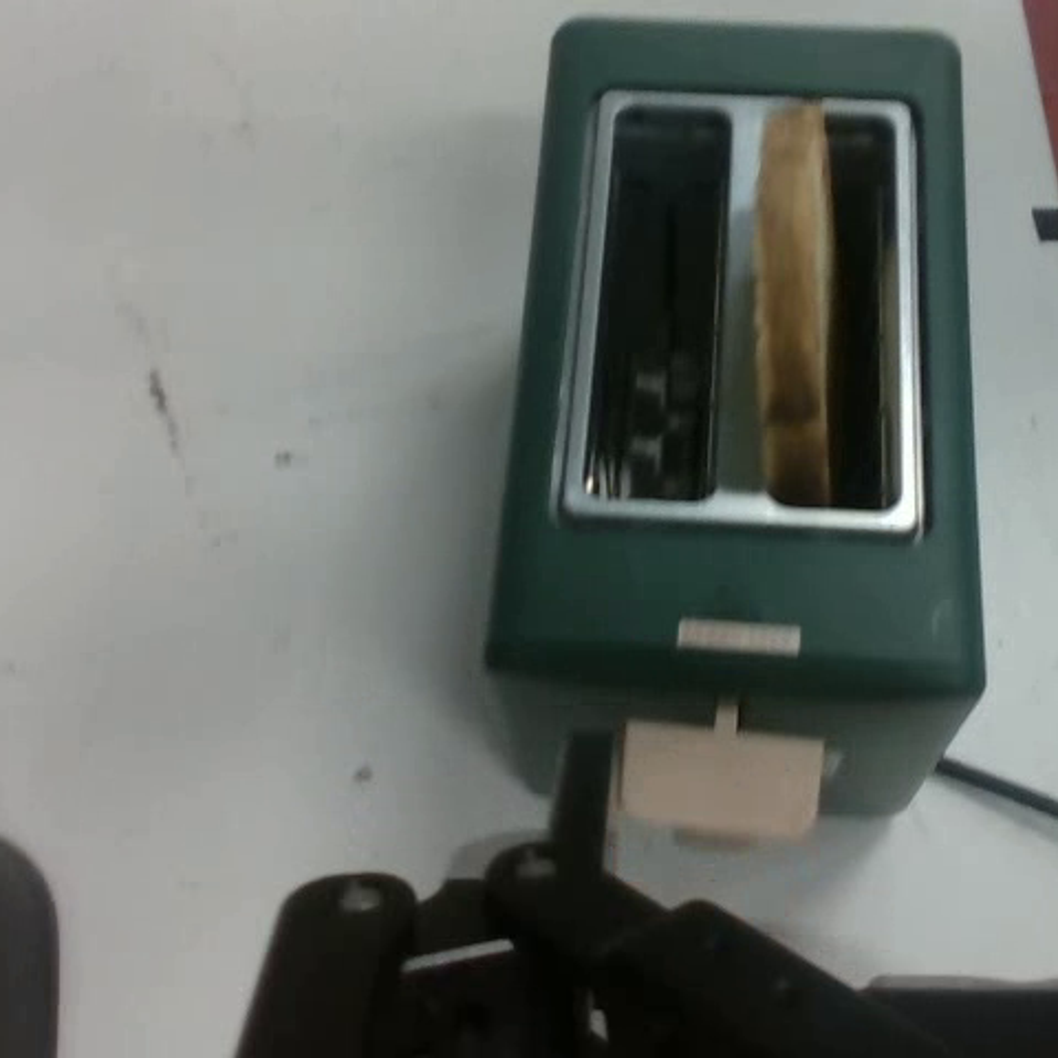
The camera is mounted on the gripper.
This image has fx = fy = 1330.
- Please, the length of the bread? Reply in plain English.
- That's around 4.1 inches.
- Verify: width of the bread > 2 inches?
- no
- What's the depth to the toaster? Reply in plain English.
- The depth is 13.2 inches.
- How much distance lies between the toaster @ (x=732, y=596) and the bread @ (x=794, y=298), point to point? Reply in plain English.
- ~3.0 inches
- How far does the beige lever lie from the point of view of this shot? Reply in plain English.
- Close to 13.0 inches.
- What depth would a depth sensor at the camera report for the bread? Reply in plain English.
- The camera is 12.4 inches from the bread.
